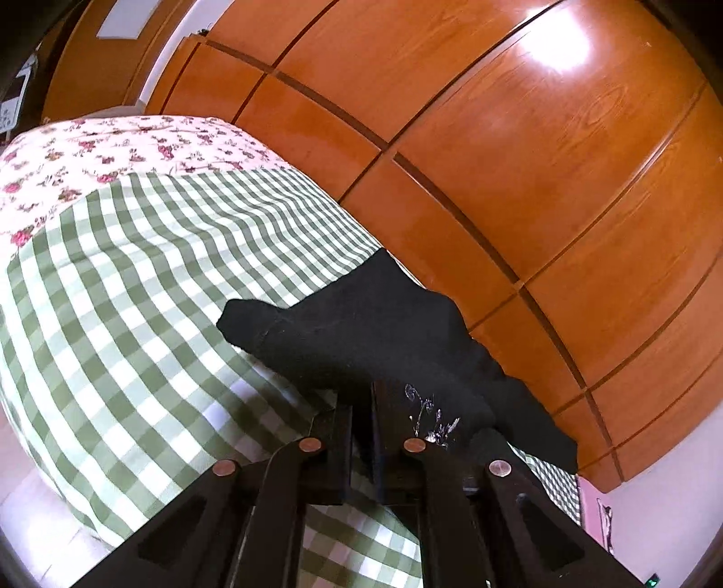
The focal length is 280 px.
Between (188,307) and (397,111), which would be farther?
(397,111)

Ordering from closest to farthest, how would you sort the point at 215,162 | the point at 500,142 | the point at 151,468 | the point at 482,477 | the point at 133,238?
the point at 482,477, the point at 151,468, the point at 133,238, the point at 215,162, the point at 500,142

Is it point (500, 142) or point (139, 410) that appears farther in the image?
point (500, 142)

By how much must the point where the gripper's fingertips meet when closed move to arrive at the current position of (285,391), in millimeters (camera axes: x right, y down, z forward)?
(-51, 23, 55)

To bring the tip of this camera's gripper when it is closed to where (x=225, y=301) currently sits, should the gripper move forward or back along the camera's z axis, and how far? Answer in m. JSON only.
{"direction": "forward", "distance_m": 0.066}

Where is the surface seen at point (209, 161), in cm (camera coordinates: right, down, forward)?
(-20.6, -20.6, 30.2)

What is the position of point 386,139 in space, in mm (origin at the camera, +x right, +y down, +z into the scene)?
(55, -331, 463)

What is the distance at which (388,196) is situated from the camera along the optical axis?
514mm

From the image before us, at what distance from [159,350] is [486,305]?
0.57 meters

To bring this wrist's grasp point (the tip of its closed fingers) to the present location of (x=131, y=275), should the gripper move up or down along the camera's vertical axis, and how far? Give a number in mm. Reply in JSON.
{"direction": "up", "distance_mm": 59}

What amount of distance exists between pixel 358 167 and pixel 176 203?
0.38 meters

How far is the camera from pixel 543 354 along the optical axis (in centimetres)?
53.8

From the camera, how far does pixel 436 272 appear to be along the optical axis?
549 millimetres

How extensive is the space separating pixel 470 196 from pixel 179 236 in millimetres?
480

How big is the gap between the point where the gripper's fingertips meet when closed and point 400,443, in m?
0.06

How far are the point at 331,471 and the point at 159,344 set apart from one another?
13.9cm

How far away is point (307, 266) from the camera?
0.996ft

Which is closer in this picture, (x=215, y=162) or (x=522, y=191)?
(x=215, y=162)

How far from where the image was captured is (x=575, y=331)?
48.9 centimetres

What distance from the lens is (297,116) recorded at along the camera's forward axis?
47.9 cm

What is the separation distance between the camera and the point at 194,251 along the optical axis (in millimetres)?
193

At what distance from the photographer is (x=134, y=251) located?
0.15m

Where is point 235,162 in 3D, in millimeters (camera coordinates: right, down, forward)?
(-186, -225, 347)

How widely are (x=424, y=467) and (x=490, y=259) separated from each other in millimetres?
522

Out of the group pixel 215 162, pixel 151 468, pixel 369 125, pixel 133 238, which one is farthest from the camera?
pixel 369 125

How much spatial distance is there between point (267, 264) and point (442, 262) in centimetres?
38.3

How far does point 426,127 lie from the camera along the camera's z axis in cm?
43.0
